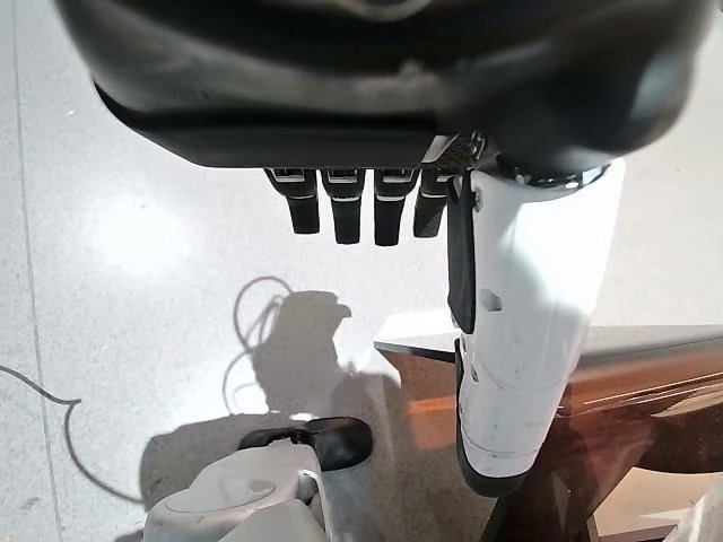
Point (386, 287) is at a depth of 60 cm.
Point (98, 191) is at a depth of 54 cm.
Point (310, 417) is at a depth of 52 cm.
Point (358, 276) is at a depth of 60 cm.
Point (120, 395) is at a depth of 47 cm.
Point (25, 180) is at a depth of 52 cm.
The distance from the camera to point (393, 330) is 58 cm.
